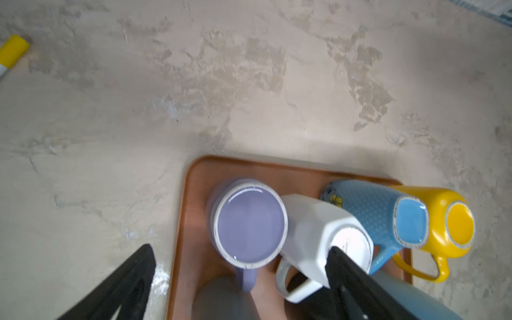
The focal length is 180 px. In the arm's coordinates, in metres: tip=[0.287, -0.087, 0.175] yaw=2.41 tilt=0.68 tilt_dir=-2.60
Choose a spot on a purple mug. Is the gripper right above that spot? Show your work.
Purple mug: at (246, 211)
Spot straight below the gripper: (225, 228)
Offset right in the image ≈ 0.020 m
Offset up in the image ≈ 0.014 m
Image right, in the arm's axes = (cos(yaw), sin(yaw)) = (cos(2.41), sin(2.41)) = (-0.744, 0.668)
Image up, in the arm's axes = (-sin(yaw), cos(yaw)) = (-0.668, -0.744)
Move = offset right × image right + offset up × image up = 0.020 × (-0.744, 0.668) + 0.014 × (-0.668, -0.744) = (-0.024, 0.003) m
Target = tip + move = (0.287, -0.087) + (-0.024, 0.003) = (0.263, -0.084) m
Length of the move = √((-0.024)² + 0.003²) = 0.024 m
Lined up (within 0.02 m)? 0.024 ≥ 0.02, so no
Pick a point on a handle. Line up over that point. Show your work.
Handle: at (443, 271)
Spot straight below the gripper: (225, 228)
Offset right in the image ≈ 0.276 m
Offset up in the image ≈ -0.062 m
Image right, in the arm's axes = (cos(yaw), sin(yaw)) = (cos(2.41), sin(2.41)) = (-0.744, 0.668)
Image up, in the arm's axes = (-sin(yaw), cos(yaw)) = (-0.668, -0.744)
Move = offset right × image right + offset up × image up = 0.276 × (-0.744, 0.668) + (-0.062) × (-0.668, -0.744) = (-0.164, 0.230) m
Target = tip + move = (0.287, -0.087) + (-0.164, 0.230) = (0.123, 0.143) m
Length of the move = √((-0.164)² + 0.230²) = 0.282 m
Lined up before the move (within 0.02 m)? 0.282 ≥ 0.02, so no
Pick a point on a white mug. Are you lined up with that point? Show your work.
White mug: at (322, 226)
Spot straight below the gripper: (225, 228)
Offset right in the image ≈ 0.088 m
Offset up in the image ≈ 0.002 m
Image right, in the arm's axes = (cos(yaw), sin(yaw)) = (cos(2.41), sin(2.41)) = (-0.744, 0.668)
Image up, in the arm's axes = (-sin(yaw), cos(yaw)) = (-0.668, -0.744)
Move = offset right × image right + offset up × image up = 0.088 × (-0.744, 0.668) + 0.002 × (-0.668, -0.744) = (-0.067, 0.057) m
Target = tip + move = (0.287, -0.087) + (-0.067, 0.057) = (0.220, -0.030) m
Length of the move = √((-0.067)² + 0.057²) = 0.088 m
Lined up (within 0.02 m)? 0.088 ≥ 0.02, so no
